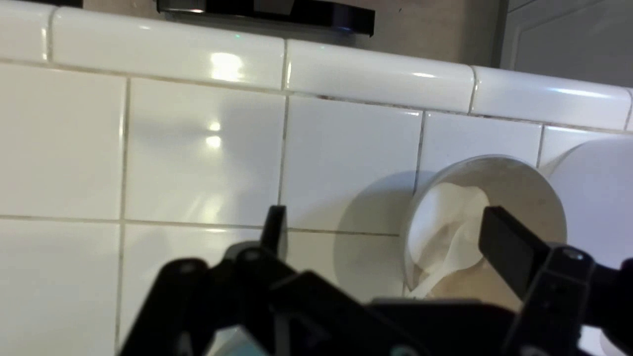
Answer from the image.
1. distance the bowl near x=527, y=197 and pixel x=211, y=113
approximately 9.4 inches
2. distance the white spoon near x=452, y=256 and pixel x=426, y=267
approximately 1.0 inches
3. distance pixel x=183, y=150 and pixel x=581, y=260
approximately 9.4 inches
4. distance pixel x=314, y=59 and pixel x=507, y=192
approximately 7.0 inches
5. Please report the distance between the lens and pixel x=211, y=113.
approximately 10.3 inches
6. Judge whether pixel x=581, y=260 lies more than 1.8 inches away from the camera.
yes
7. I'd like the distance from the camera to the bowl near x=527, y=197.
approximately 10.5 inches
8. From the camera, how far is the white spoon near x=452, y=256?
approximately 11.6 inches
